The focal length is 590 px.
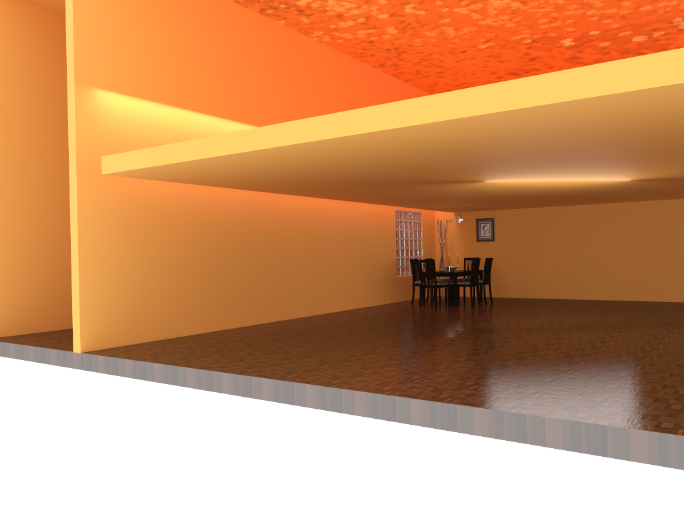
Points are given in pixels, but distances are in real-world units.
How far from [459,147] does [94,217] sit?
371cm

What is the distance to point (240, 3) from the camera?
7.66m

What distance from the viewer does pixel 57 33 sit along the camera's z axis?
25.5ft

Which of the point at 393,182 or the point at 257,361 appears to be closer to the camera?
the point at 257,361

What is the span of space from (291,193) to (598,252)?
6038 millimetres

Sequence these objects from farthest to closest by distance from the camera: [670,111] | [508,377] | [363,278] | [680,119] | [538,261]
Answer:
[538,261] > [363,278] > [508,377] > [680,119] > [670,111]

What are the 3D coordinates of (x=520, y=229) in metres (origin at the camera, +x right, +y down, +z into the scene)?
(3.43, -0.52, 11.37)

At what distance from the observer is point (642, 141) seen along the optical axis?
14.5ft

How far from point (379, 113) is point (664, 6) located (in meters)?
6.40

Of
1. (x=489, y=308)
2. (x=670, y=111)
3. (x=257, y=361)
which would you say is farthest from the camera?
(x=489, y=308)

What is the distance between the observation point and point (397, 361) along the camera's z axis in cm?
500

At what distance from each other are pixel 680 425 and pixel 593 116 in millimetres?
1800

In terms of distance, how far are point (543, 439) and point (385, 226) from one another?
7.58 m

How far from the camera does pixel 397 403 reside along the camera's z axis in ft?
12.4

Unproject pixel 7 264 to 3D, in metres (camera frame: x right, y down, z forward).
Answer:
(-4.08, 0.09, 7.21)

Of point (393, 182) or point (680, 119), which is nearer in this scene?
point (680, 119)

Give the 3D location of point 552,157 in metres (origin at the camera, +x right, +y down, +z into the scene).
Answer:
(1.81, -0.85, 5.10)

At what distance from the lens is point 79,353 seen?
19.1ft

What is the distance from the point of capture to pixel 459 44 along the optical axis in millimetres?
9362

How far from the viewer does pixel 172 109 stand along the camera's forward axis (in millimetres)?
6789

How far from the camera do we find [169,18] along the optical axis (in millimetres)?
6777

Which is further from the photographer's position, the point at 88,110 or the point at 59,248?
the point at 59,248

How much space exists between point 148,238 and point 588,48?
762cm
